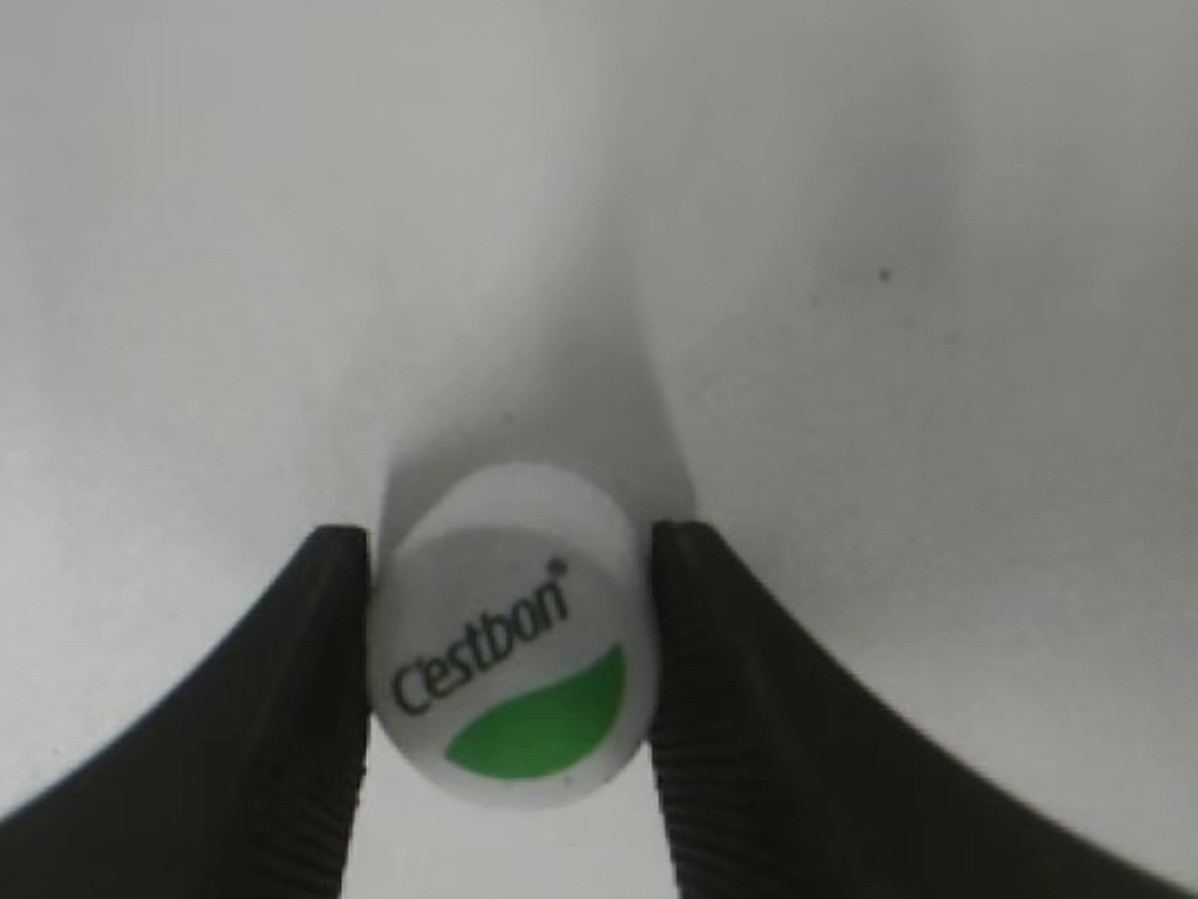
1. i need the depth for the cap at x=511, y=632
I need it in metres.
Depth: 0.108 metres.
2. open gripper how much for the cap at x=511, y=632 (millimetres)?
The cap at x=511, y=632: about 28 millimetres.
